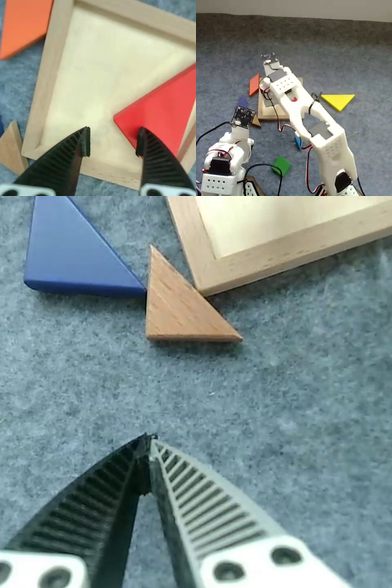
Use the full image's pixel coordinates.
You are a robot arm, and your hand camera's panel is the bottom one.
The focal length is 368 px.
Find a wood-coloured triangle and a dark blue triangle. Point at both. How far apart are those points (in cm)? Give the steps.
Wood-coloured triangle: pixel (177, 306), depth ≈ 13.0 cm
Dark blue triangle: pixel (76, 253), depth ≈ 13.7 cm
Difference across the image ≈ 4.3 cm
Depth difference = 13.7 − 13.0 = 0.7 cm
Distance = √(difference across the image² + depth difference²) = √(4.3² + 0.7²) = 4.4 cm
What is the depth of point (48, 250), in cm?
13.8
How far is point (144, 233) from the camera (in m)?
0.144
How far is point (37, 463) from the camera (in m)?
0.142
